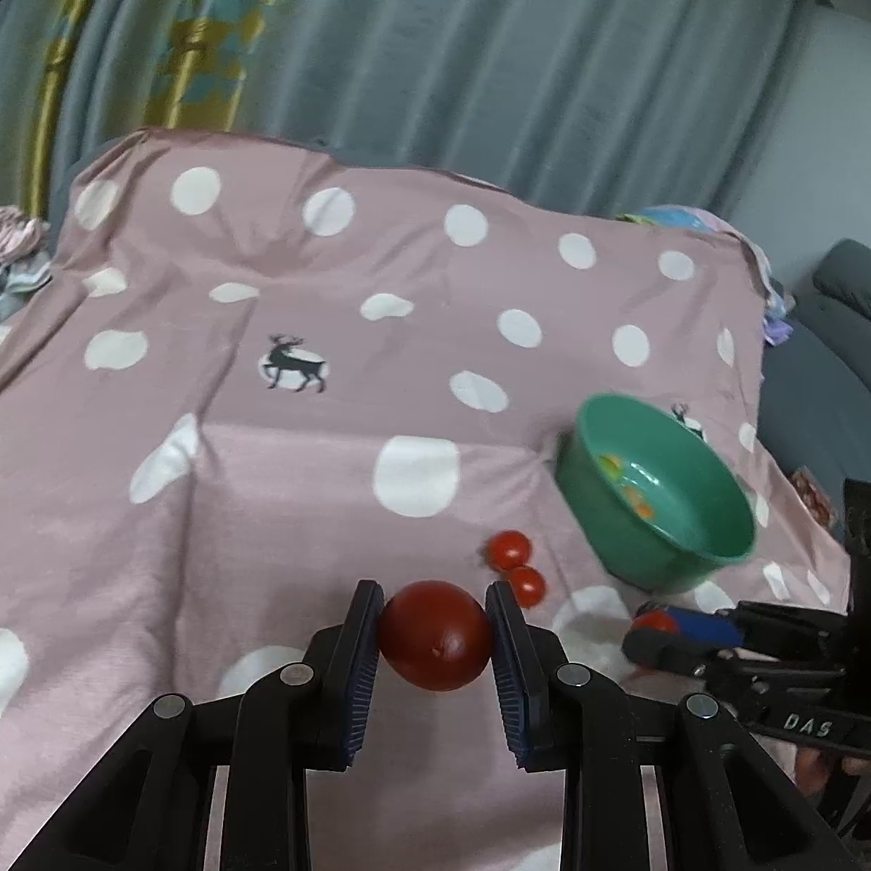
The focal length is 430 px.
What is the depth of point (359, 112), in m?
0.682
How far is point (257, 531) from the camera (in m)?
0.258
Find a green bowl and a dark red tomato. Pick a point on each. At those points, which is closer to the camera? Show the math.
Green bowl: pixel (699, 532), depth ~ 39.6 cm
Dark red tomato: pixel (433, 630), depth ~ 10.1 cm
Comparison: 10.1 < 39.6
Closer: dark red tomato
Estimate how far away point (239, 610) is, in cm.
21.7
